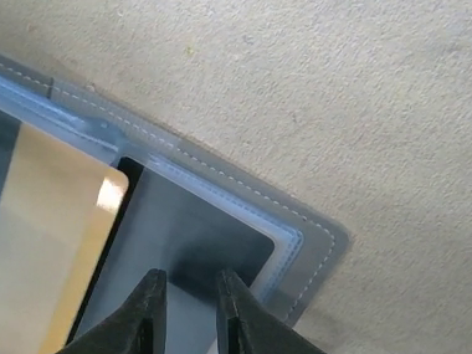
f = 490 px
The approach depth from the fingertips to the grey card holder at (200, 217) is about 16 millimetres.
